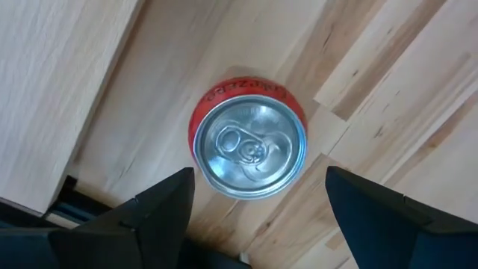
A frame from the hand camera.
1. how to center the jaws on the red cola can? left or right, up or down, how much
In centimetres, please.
0.7 centimeters to the left, then 1.7 centimeters up
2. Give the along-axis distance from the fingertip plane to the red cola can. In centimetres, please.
1.2 centimeters
